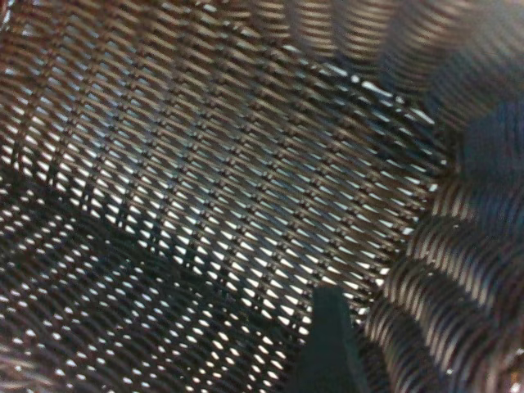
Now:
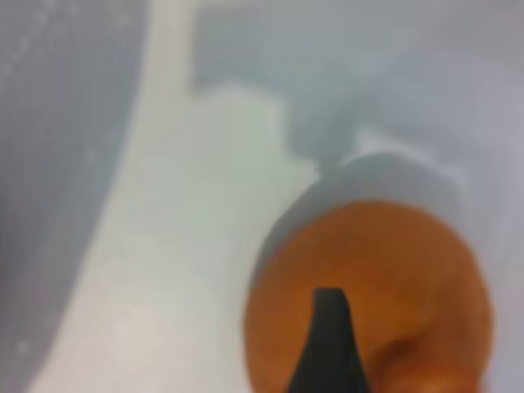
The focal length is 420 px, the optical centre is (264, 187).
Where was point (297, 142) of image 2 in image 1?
out of view
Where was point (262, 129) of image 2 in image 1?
out of view
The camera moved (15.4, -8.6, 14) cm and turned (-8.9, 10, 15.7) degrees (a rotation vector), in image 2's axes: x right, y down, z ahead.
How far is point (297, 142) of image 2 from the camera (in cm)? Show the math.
Match in image 1: out of view, so can't triangulate
Depth by eye ~ 18.9 cm
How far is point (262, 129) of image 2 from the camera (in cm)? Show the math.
Match in image 1: out of view, so can't triangulate
Depth by eye ~ 18.6 cm
